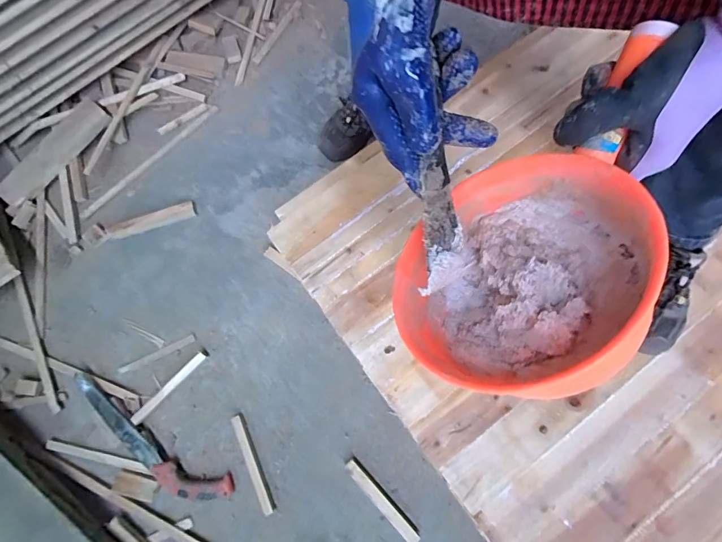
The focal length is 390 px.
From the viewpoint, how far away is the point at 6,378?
815mm

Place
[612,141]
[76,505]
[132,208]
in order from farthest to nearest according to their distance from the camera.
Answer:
[132,208] > [76,505] > [612,141]

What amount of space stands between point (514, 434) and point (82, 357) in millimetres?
846

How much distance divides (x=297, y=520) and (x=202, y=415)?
271mm

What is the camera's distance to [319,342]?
2.639 ft

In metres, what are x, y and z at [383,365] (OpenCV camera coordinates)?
(0.036, 0.152, 0.624)

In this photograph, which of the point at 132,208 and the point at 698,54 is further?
the point at 132,208

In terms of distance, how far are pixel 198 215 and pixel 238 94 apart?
31.6cm

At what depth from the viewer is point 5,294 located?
846 mm

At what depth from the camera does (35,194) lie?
0.875 metres

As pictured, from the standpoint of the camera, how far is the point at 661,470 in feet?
1.888

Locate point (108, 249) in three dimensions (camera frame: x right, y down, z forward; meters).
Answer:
(-0.553, -0.048, 0.854)

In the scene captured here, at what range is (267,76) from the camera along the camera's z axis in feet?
3.099

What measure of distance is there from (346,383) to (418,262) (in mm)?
482

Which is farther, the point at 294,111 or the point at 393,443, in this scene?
the point at 294,111

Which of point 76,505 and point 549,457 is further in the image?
point 76,505

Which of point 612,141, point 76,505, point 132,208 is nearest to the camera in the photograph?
point 612,141

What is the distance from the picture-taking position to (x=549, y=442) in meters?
0.595

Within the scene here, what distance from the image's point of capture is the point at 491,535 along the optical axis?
0.571 metres

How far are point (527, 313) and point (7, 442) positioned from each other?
0.968 m

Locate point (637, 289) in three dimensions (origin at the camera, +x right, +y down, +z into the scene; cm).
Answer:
(20.9, 1.4, 29.4)

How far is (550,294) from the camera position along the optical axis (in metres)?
0.311

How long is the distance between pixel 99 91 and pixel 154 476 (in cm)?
86.7
